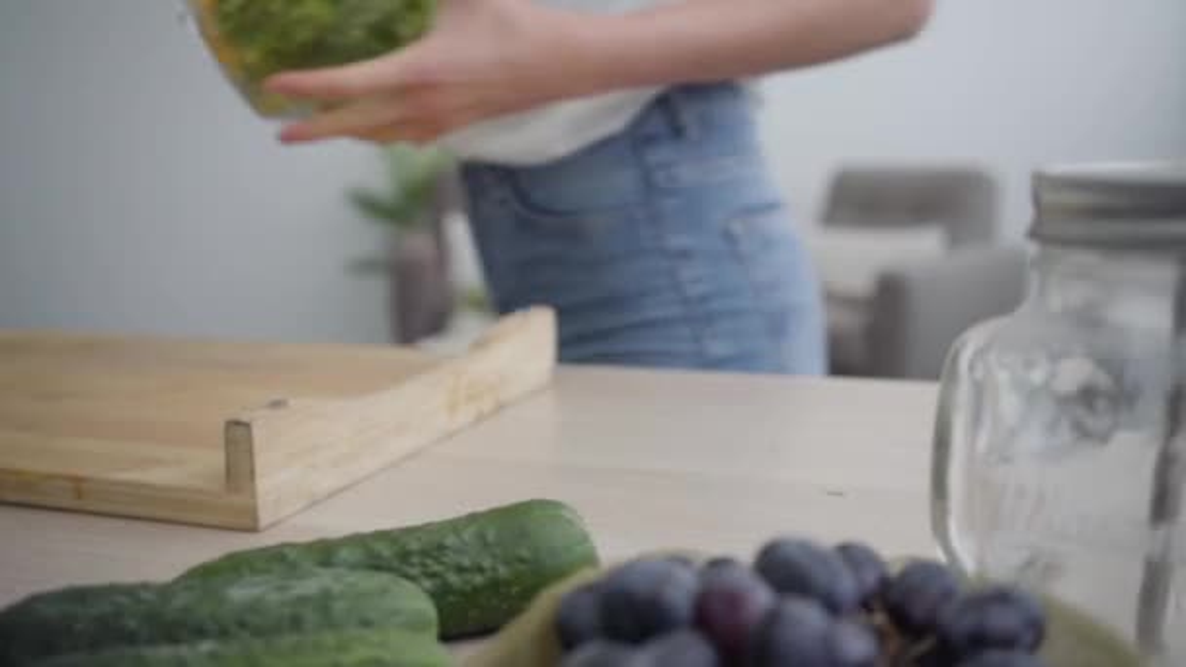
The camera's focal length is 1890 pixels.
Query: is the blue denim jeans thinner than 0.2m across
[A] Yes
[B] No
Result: B
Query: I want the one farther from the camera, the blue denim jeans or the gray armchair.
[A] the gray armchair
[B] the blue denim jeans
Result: A
